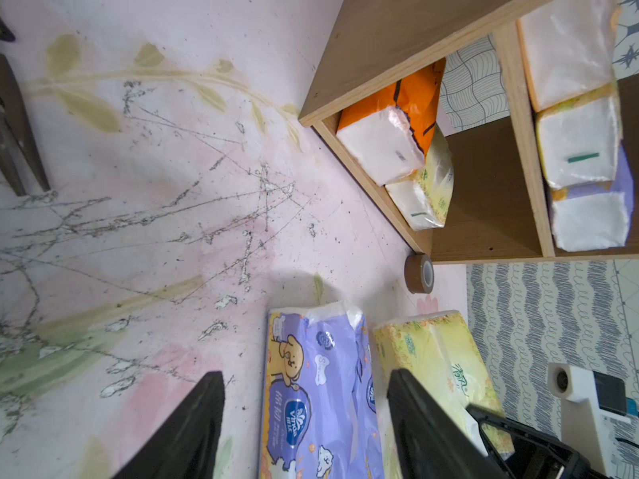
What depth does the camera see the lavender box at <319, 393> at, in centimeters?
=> The depth is 20 cm.
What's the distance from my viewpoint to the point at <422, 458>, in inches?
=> That's 3 in.
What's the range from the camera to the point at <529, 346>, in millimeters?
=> It's roughly 646 mm from the lens.
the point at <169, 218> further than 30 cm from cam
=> no
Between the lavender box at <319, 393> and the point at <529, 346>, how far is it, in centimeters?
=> Estimated: 67 cm.
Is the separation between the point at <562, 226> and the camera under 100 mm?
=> no
